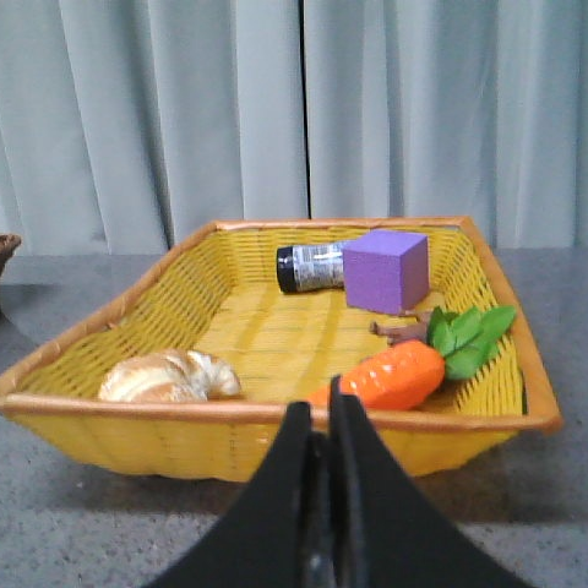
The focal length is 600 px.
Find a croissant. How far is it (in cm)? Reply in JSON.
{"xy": [168, 379], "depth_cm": 34.7}
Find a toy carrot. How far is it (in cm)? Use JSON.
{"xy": [403, 371], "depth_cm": 36.2}
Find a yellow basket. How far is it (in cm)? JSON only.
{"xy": [233, 434], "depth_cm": 29.1}
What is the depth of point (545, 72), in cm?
67.6
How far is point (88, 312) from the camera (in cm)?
61.3
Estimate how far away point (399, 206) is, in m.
0.774
